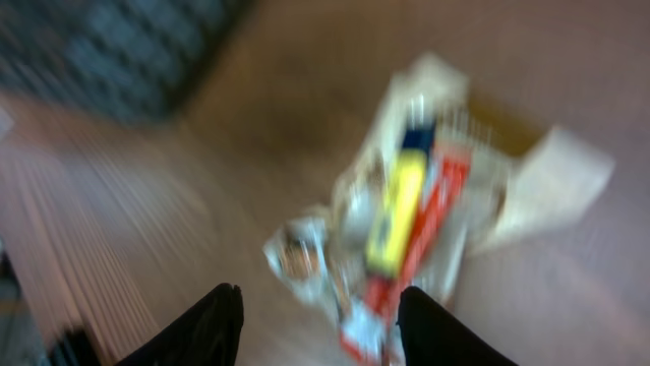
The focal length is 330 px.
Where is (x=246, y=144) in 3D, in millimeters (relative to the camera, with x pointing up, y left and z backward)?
(39, 81, -340)

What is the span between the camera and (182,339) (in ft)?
0.204

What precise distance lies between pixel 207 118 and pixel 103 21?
0.131 m

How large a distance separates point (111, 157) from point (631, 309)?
52.2 centimetres

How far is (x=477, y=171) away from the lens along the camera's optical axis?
218 mm

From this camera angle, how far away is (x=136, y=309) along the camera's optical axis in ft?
1.144

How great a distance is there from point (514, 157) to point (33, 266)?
570 millimetres

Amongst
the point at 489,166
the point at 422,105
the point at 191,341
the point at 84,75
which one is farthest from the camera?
the point at 84,75

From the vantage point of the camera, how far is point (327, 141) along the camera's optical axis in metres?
0.306

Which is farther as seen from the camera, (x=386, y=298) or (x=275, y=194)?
(x=275, y=194)

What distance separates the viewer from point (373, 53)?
30.8 centimetres

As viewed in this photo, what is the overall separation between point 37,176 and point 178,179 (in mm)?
279

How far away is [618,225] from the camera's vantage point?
0.700 ft

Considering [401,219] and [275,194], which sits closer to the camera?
[401,219]

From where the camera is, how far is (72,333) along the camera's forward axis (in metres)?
0.366

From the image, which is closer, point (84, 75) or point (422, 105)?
point (422, 105)

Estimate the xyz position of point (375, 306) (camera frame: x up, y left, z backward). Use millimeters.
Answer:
(-83, -34, -223)

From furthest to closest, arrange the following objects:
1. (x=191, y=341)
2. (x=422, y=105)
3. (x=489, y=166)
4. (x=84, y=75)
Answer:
(x=84, y=75) → (x=422, y=105) → (x=489, y=166) → (x=191, y=341)

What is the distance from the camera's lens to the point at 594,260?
0.214 metres

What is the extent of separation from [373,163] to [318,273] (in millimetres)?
96

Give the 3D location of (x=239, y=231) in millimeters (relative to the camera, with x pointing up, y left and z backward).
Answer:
(-47, 83, -321)

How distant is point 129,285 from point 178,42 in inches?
10.42

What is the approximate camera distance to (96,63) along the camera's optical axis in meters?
0.275
